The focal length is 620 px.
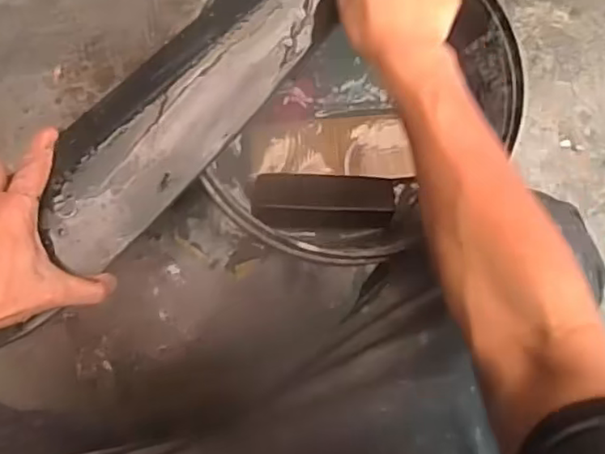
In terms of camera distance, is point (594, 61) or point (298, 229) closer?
point (298, 229)

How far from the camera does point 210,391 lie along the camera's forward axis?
0.829m

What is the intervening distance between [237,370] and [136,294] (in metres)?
0.169

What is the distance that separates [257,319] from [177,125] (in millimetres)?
405

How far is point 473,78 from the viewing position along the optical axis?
63.3cm

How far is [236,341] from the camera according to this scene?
0.838 meters

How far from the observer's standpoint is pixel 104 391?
792 mm

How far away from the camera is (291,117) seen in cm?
71.2

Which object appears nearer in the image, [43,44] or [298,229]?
[298,229]

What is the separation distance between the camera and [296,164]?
72.2 centimetres

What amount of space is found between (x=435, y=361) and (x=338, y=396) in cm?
7.8

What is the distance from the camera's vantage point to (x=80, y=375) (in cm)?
78.6

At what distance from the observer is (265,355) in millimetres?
850

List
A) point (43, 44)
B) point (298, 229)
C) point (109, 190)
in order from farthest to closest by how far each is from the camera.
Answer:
point (43, 44), point (298, 229), point (109, 190)

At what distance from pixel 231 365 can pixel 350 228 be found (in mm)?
264

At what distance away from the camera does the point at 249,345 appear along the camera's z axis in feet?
2.765

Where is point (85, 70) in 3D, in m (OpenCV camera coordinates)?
(-0.284, -0.205, 0.812)

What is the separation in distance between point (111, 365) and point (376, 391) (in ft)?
1.486

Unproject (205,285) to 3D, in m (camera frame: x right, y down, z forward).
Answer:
(-0.129, 0.078, 0.824)

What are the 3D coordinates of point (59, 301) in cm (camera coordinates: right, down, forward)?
(-17.8, 5.4, 45.6)

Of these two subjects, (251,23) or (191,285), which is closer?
(251,23)

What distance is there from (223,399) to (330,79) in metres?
0.442

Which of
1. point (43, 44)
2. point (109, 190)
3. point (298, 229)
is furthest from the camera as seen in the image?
point (43, 44)
